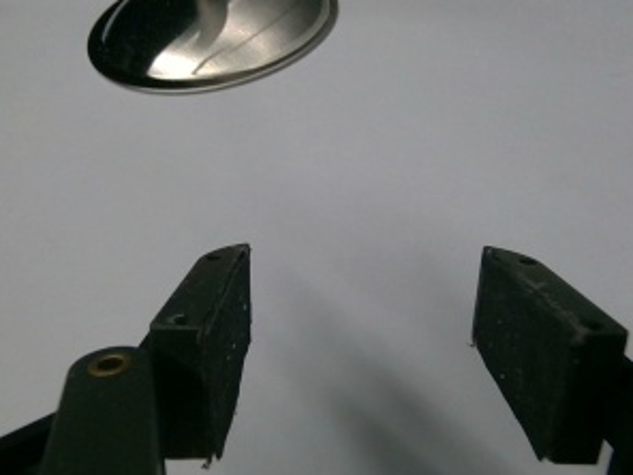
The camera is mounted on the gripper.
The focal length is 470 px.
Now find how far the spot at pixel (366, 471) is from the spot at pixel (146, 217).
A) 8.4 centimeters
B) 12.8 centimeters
B
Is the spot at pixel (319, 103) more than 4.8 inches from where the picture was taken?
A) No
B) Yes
B
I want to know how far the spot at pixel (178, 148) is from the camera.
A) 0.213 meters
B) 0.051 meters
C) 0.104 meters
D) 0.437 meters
A
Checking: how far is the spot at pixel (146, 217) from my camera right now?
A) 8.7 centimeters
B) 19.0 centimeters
B
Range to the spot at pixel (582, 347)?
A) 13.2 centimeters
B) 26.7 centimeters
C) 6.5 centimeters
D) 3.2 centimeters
C
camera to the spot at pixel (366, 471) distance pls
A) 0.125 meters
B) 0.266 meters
A
